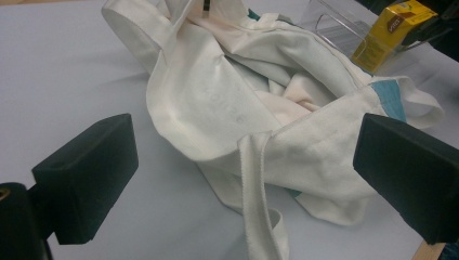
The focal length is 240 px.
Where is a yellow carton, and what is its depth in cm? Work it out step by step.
Location: (404, 15)
Endpoints: (378, 19), (400, 43)
Span in pixels = sqrt((400 - 378)^2 + (43 - 19)^2) = 33 px
True span ≈ 4.3 cm
Depth = focal length * true span / span in pixels = 240 * 4.3 / 33 = 31.3 cm
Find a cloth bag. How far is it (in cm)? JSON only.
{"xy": [260, 99], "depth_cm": 22.8}
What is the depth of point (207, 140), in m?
0.22
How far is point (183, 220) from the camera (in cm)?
19.4
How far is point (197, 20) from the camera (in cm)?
28.7
